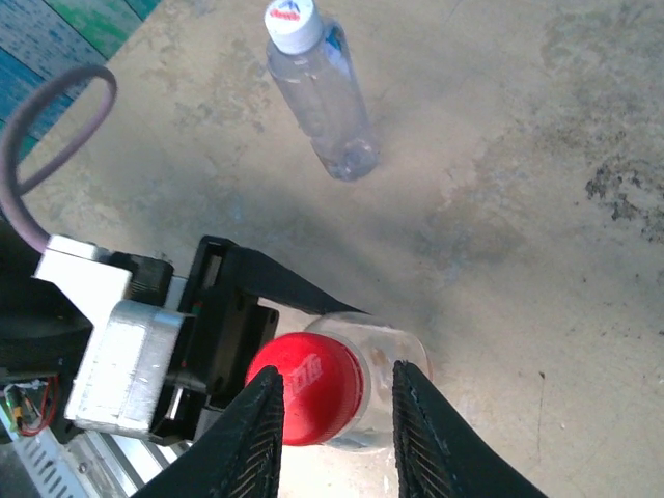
Q: If a second camera were placed far out along the first camera's view direction, facing back at it, which object would it see as closer, the red cap @ (324, 384) or the white cap @ (294, 23)?
a: the red cap
b: the white cap
A: b: the white cap
Q: Cropping in from just one edge, from which edge, bottom or top, would the white cap @ (294, 23) survive longer than the red cap @ (324, 384)?
a: bottom
b: top
A: a: bottom
